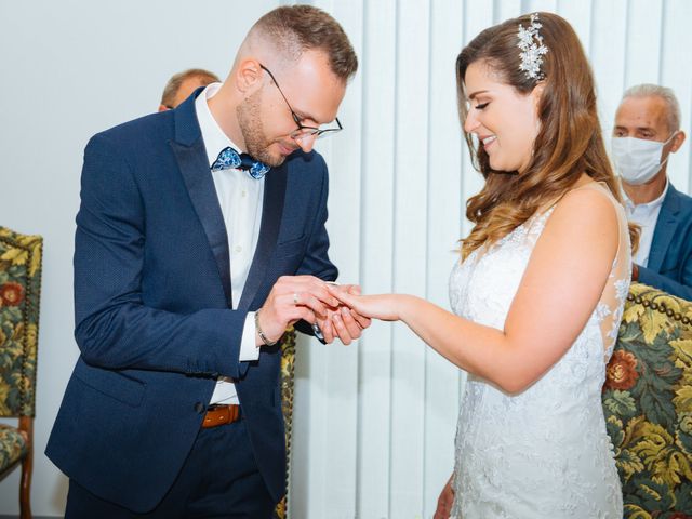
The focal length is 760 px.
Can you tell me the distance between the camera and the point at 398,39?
3223 mm

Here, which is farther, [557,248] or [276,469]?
[276,469]

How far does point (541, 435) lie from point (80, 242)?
1090 mm

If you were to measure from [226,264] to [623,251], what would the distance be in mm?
877

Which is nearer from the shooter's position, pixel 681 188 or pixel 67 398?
pixel 67 398

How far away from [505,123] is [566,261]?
39 centimetres

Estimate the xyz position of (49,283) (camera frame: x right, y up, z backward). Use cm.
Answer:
(-129, -11, -330)

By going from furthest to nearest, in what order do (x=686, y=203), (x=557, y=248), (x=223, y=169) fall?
(x=686, y=203) → (x=223, y=169) → (x=557, y=248)

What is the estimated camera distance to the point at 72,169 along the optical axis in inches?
129

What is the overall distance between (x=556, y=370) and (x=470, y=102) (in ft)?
2.14

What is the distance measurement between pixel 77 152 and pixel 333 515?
6.39 ft

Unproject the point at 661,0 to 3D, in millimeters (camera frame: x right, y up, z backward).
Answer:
(1338, 1099, -3211)

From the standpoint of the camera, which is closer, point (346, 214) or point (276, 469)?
point (276, 469)

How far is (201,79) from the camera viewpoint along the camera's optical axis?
2.98 m

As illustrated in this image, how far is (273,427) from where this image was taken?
1917 mm

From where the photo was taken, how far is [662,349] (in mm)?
1906

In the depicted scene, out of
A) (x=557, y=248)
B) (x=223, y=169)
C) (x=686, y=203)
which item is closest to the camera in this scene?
(x=557, y=248)

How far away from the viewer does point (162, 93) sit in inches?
127

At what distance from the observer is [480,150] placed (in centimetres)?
196

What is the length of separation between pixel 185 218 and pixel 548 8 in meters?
2.17

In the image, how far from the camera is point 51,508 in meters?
3.38

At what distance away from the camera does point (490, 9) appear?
3.19m

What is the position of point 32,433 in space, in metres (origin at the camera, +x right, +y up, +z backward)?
(-1.30, -0.72, -3.14)
